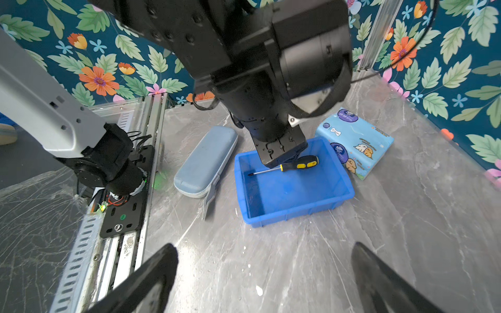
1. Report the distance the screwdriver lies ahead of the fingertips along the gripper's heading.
27.0 cm
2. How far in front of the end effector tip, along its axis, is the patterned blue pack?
26.7 cm
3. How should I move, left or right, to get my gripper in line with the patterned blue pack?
right
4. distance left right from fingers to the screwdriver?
10.4 cm to the right
